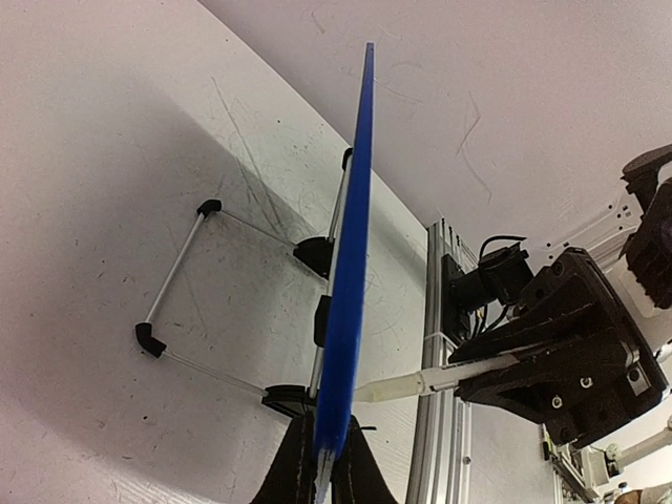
Measured from the fingertips, the board located at (352, 242) is 56 mm away.
Measured left/right from the fingertips, the marker located at (419, 385) sits 34 mm right.
Ignoring sideways offset, the marker located at (419, 385) is ahead of the fingertips along the approach axis by 26 mm.
